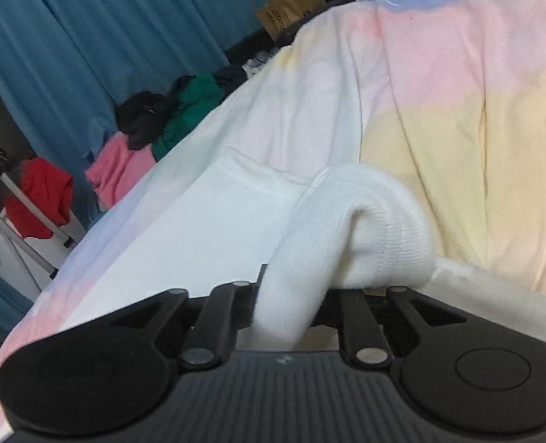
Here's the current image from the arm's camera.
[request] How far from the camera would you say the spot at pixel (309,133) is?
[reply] approximately 0.212 m
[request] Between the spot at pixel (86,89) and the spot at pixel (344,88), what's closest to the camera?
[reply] the spot at pixel (344,88)
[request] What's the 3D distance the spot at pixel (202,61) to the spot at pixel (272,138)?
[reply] approximately 1.226 m
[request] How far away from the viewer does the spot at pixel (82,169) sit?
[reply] approximately 1.099 m
